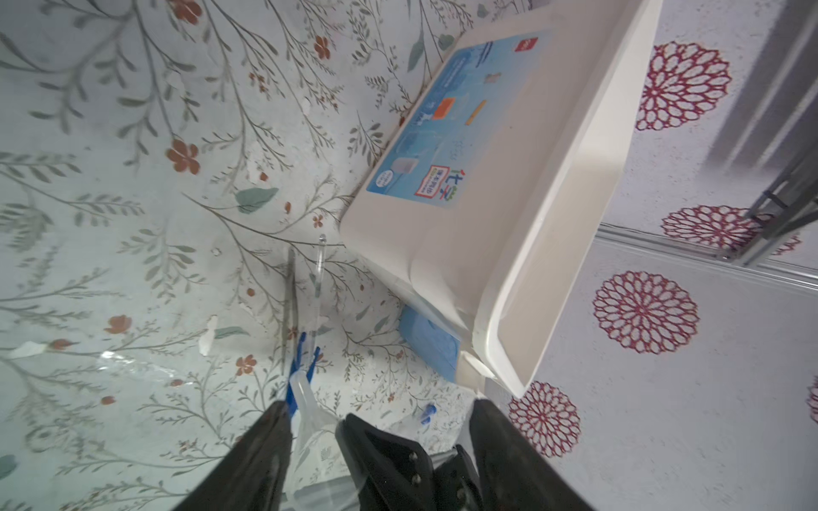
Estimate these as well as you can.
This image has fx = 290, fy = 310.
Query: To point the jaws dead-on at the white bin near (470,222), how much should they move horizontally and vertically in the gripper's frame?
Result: 60 mm right; 18 mm up
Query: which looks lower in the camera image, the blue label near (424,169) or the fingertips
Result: the fingertips
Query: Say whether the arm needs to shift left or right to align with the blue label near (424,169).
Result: right
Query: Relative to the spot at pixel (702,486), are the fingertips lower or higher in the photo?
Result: higher
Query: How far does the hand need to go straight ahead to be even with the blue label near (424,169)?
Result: approximately 184 mm
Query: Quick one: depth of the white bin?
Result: approximately 194 mm
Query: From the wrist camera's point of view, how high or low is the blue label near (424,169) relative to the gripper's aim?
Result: 39 mm up
